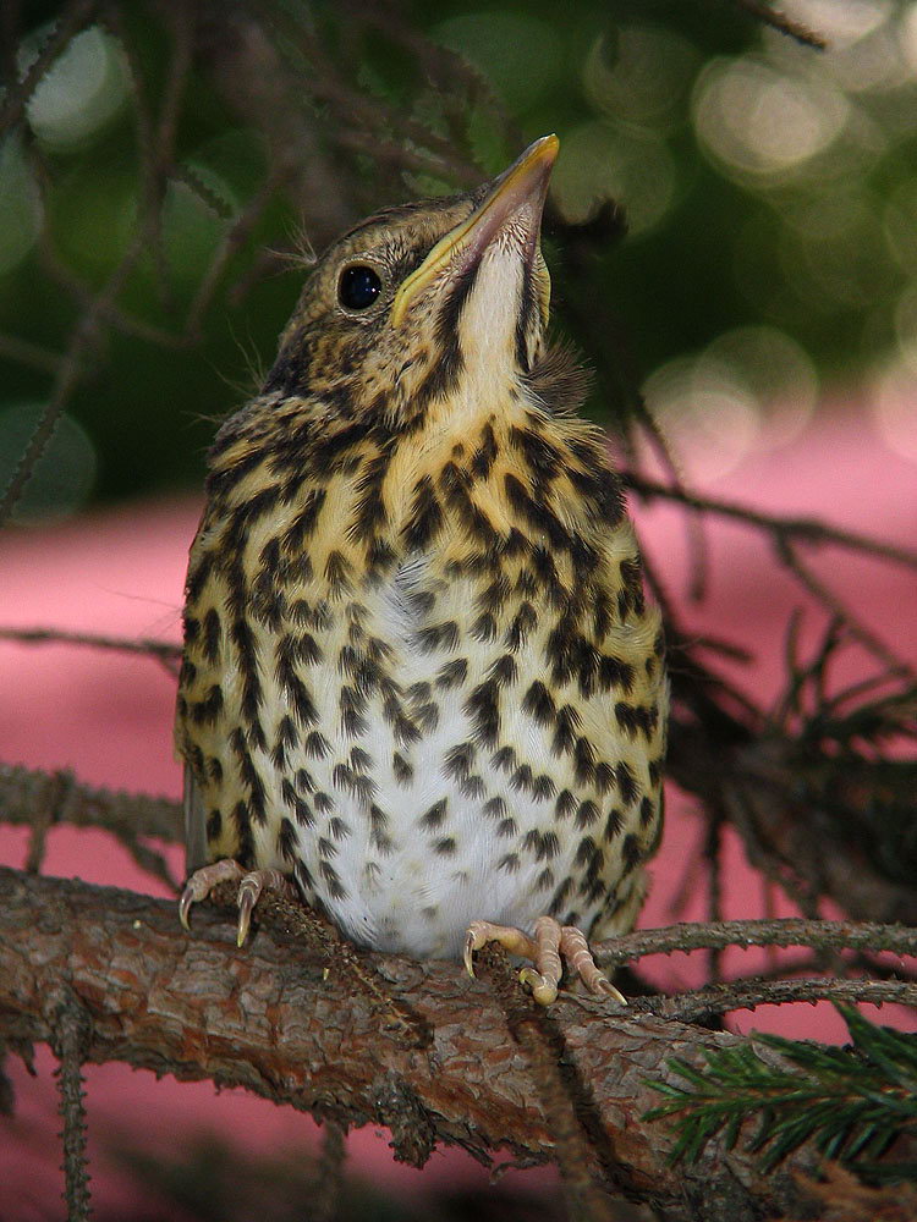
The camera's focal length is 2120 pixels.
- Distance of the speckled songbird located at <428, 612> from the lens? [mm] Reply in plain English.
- It's roughly 317mm from the lens.
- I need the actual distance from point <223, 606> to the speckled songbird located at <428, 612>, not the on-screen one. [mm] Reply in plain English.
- 36mm
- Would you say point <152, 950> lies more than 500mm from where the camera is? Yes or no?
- No
